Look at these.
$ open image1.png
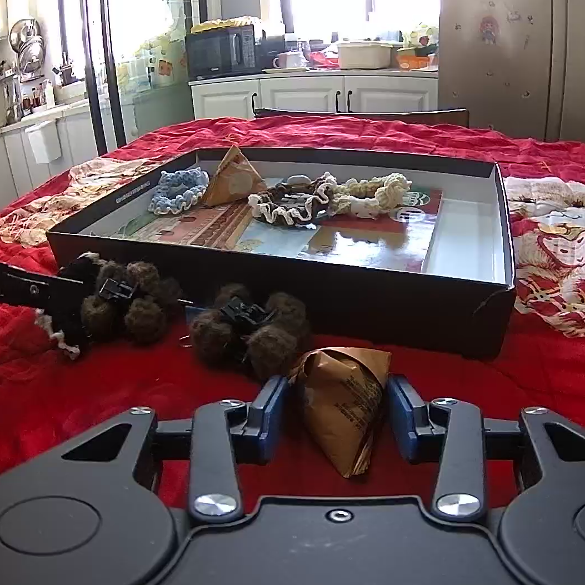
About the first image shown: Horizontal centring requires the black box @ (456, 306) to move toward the left.
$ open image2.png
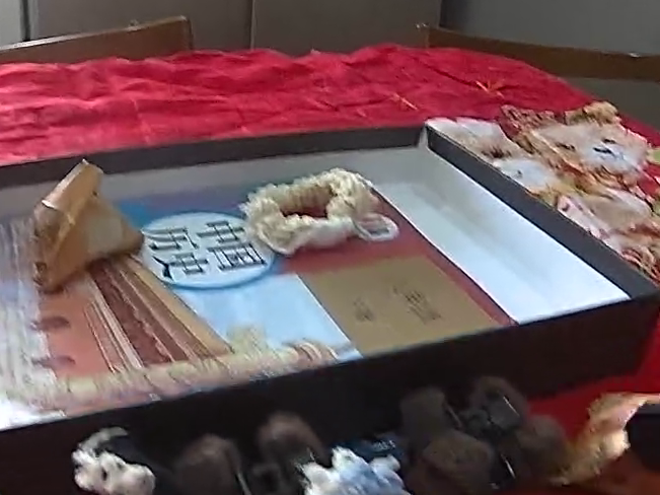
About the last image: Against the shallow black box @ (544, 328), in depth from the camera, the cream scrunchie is farther.
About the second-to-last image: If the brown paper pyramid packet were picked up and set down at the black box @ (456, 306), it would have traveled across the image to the right.
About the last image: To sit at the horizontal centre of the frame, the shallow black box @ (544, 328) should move left.
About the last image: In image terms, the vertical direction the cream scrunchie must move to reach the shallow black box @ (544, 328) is down.
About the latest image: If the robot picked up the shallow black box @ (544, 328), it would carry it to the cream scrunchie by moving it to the left in the frame.
